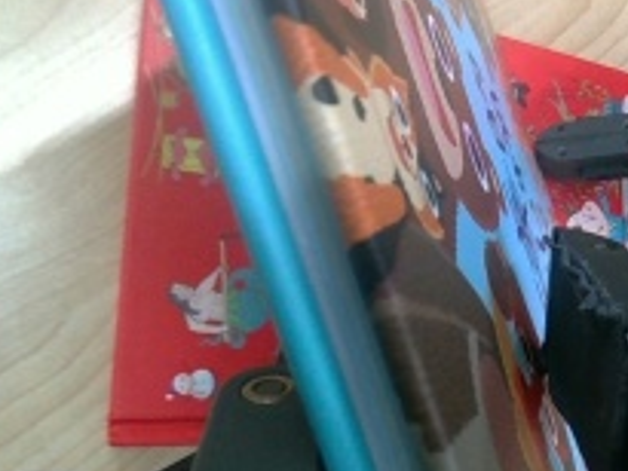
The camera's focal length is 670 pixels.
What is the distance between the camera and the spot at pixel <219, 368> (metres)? 0.232m
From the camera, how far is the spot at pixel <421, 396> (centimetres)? 6.2cm
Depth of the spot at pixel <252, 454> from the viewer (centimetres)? 6.7cm
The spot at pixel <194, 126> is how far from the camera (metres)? 0.242m
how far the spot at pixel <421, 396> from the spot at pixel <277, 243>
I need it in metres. 0.020m
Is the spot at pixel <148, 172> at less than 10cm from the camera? no
